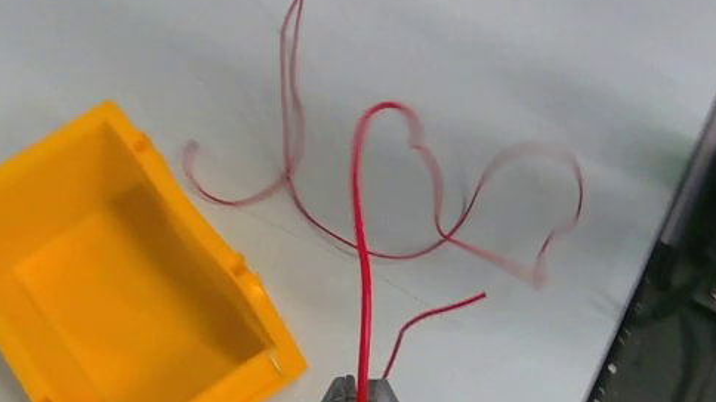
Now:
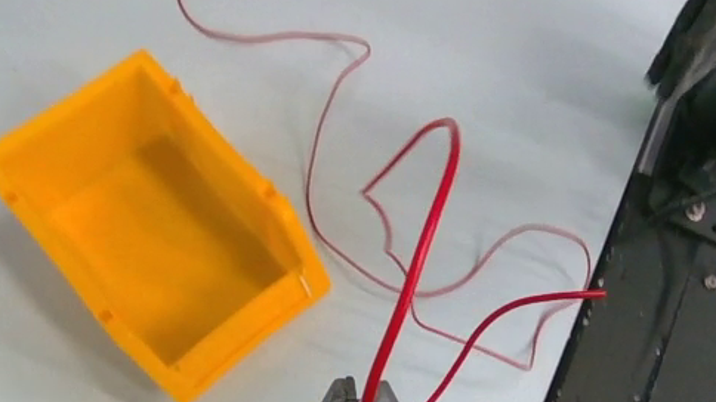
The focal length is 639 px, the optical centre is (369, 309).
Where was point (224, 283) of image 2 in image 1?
[194, 354]
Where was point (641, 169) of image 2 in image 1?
[665, 240]
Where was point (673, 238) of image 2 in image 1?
[697, 321]
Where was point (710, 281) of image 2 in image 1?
out of view
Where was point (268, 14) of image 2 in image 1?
[263, 52]
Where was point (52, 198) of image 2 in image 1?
[11, 252]
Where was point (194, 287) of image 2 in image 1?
[160, 356]
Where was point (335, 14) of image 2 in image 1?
[335, 54]
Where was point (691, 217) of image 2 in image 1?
out of view
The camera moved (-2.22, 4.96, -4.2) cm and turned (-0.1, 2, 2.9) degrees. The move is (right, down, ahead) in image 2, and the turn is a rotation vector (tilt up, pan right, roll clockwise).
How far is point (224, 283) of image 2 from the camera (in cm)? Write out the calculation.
In image 1: (194, 354)
Lens distortion: small
With the camera's turn undone = (194, 354) rotated by (0.1, -2, -2.9) degrees = (172, 363)
Shift in y = 363 - 283 = 80 px
Pixels from centre = 363 - 309 = 54 px
Depth = (focal length × move down - pixels from centre × move ahead) / shift = (639 × 4.96 - 54 × (-4.2)) / 80 = (3169.44 - (-226.8)) / 80 = 3396.24 / 80 = 42.5 cm
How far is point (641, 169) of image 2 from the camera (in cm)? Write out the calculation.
In image 1: (665, 240)
Lens distortion: small
With the camera's turn undone = (665, 240) rotated by (0.1, -2, -2.9) degrees = (635, 226)
Shift in y = 226 - 169 = 57 px
Pixels from centre = 226 - 309 = -83 px
Depth = (focal length × move down - pixels from centre × move ahead) / shift = (639 × 4.96 - (-83) × (-4.2)) / 57 = (3169.44 - 348.6) / 57 = 2820.84 / 57 = 49.5 cm
